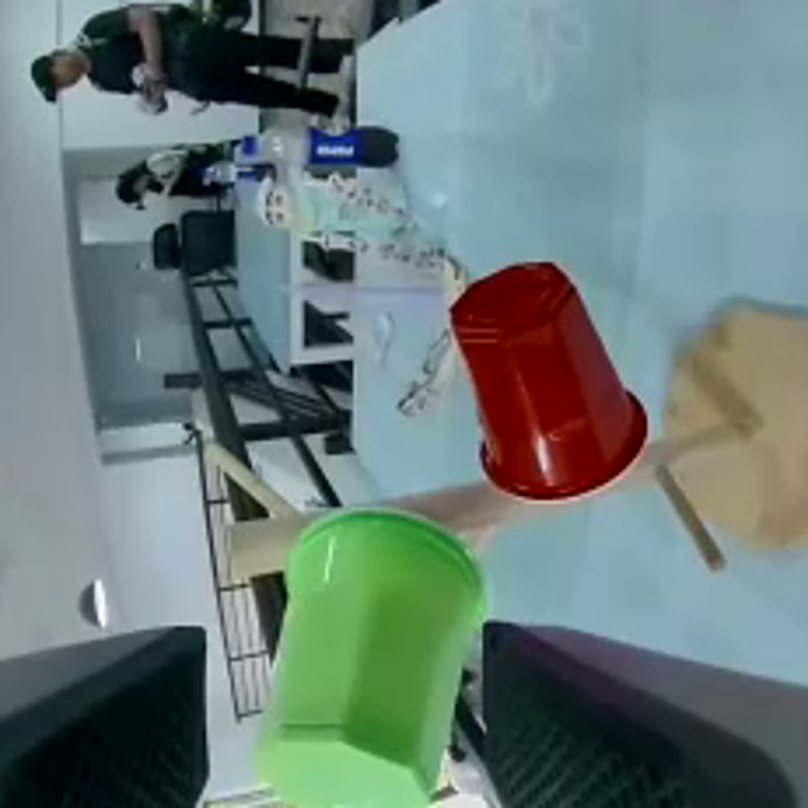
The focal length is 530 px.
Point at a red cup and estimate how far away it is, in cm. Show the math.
Pixel: (561, 428)
Opposite edges: (479, 413), (604, 350)
Apparent size = √((604 - 479)² + (413 - 350)²) = 140 px
True size ≈ 5.3 cm
Distance from the camera = focal length · true size / apparent size = 530 · 5.3 / 140 = 20.1 cm
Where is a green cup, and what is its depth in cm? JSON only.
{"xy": [383, 596], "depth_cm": 14.7}
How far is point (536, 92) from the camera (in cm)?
48.3
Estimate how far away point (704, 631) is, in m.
0.350
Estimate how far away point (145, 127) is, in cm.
496.8
